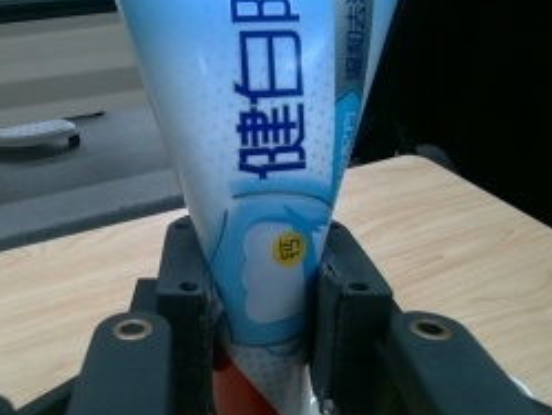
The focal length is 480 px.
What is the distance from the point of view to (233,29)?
74mm

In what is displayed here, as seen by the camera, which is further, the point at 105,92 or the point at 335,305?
the point at 105,92

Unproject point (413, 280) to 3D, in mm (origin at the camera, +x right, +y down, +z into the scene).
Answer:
(122, 67, 455)

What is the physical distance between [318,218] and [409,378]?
0.099ft

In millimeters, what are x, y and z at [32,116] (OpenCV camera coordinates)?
(-742, -279, 1384)

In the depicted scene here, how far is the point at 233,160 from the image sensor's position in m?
0.080

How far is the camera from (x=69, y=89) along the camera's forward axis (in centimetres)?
140.7

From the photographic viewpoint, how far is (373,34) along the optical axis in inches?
3.19

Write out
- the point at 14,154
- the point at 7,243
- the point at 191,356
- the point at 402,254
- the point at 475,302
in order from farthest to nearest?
the point at 14,154 > the point at 7,243 > the point at 402,254 > the point at 475,302 > the point at 191,356

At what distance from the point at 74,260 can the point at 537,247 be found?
17.88 inches

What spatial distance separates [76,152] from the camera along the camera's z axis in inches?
76.66

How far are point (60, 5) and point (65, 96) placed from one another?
435 mm

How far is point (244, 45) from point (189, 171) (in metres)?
0.022

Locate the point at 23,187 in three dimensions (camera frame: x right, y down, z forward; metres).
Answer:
(-0.944, -0.076, 1.686)

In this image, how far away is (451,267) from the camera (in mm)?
476

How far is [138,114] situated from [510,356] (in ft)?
7.129

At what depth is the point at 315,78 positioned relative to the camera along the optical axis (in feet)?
0.258

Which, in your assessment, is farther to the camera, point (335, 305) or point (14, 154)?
point (14, 154)

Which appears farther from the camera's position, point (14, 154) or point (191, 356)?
point (14, 154)

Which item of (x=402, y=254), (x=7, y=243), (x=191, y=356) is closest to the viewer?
(x=191, y=356)

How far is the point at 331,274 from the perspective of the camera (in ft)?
0.274

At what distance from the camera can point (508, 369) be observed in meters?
0.376

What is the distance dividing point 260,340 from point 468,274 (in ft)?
1.383
